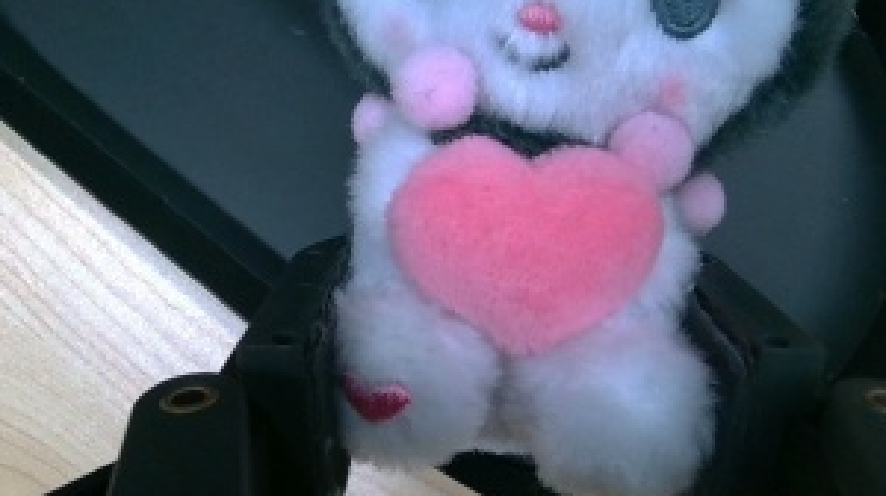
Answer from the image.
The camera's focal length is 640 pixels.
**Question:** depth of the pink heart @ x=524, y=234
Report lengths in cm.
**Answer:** Roughly 6 centimeters.

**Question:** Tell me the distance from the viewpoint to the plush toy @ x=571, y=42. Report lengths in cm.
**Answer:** Roughly 6 centimeters.

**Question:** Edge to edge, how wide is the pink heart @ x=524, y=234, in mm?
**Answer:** Roughly 25 millimeters.

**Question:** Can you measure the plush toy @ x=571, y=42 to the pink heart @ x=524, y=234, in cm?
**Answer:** Roughly 2 centimeters.

